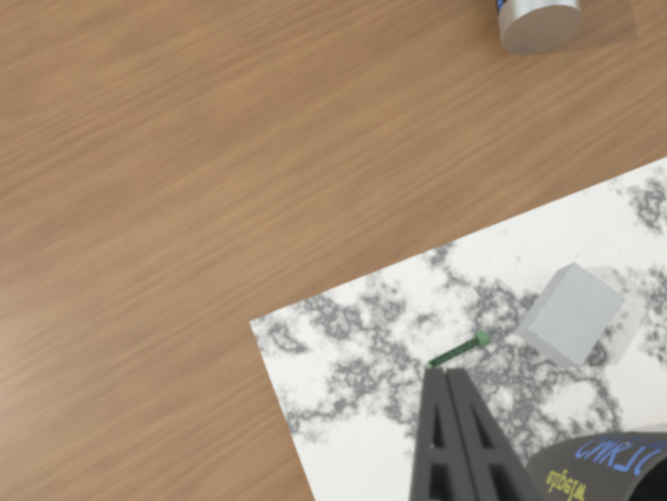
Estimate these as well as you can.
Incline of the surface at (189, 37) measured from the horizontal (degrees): 0°
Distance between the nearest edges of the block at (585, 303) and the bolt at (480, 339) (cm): 1.6 cm
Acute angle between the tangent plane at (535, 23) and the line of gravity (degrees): 0°
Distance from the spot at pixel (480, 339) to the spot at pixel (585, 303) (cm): 5.5 cm
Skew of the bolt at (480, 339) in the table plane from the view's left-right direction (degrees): 26°
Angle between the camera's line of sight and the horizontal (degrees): 76°
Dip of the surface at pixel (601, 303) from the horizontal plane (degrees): 0°
